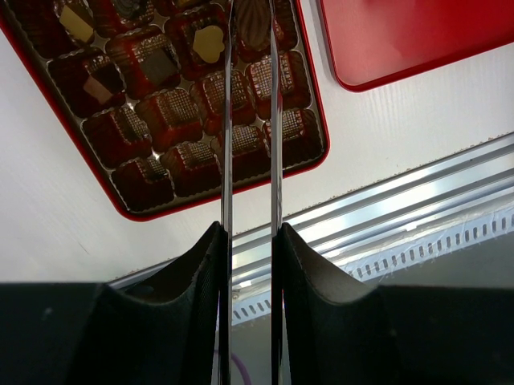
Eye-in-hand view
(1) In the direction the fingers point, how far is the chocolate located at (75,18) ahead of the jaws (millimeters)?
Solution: Approx. 143 millimeters.
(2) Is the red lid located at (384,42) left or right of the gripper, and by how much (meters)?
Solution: 0.112 meters to the right.
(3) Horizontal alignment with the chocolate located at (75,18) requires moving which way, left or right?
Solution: Left.
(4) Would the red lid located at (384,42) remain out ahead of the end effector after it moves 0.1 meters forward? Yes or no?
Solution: Yes.
